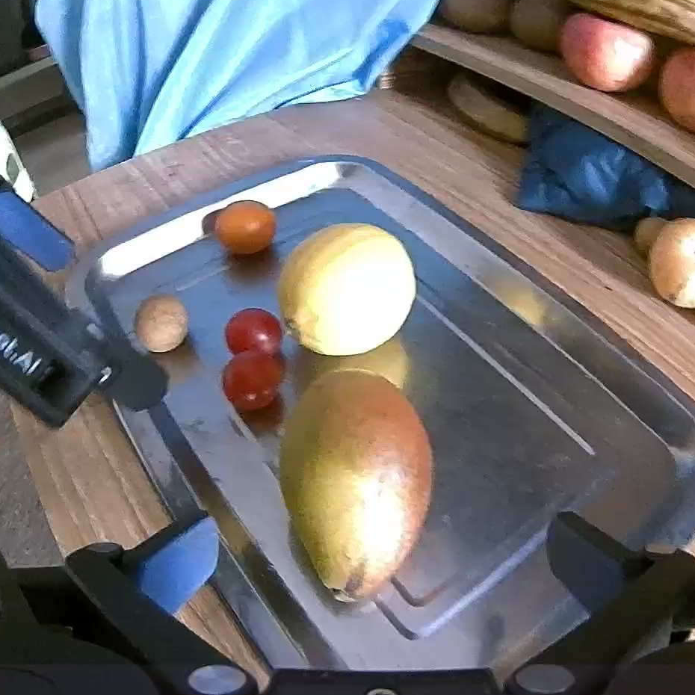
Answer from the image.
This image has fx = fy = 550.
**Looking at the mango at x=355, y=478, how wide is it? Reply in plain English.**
To grasp the mango at x=355, y=478, the gripper must open about 0.047 m.

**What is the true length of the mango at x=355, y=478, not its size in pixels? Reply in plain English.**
Physically, the mango at x=355, y=478 is about 0.073 m in length.

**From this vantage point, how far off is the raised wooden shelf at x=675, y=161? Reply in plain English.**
The estimated depth of the raised wooden shelf at x=675, y=161 from the camera is 0.269 m.

